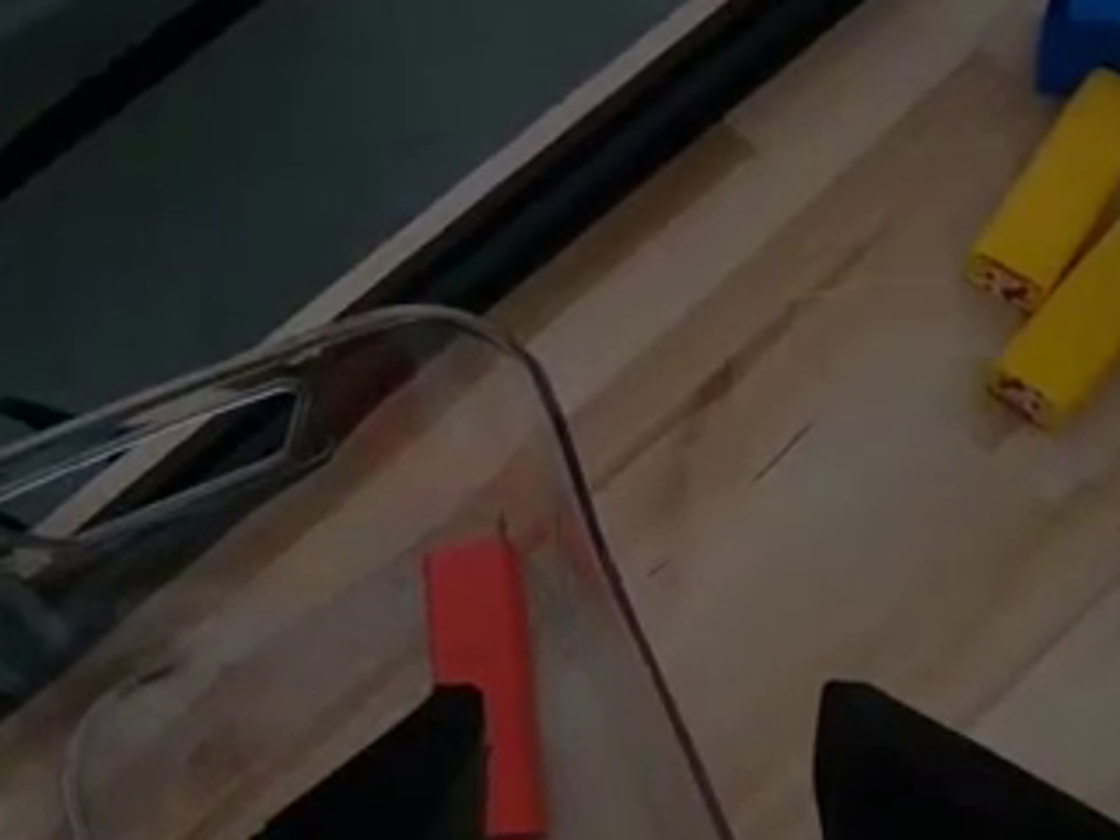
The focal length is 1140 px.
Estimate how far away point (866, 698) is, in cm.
10.3
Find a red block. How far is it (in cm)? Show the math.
Location: (474, 589)
Endpoints: (469, 539), (499, 838)
Size in the image = sqrt((499 - 469)^2 + (838 - 539)^2) = 301 px
Real size ≈ 7.7 cm
Distance = focal length * real size / size in the image = 1140 * 7.7 / 301 = 29.2 cm
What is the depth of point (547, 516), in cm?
31.9
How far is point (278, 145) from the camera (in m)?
1.417
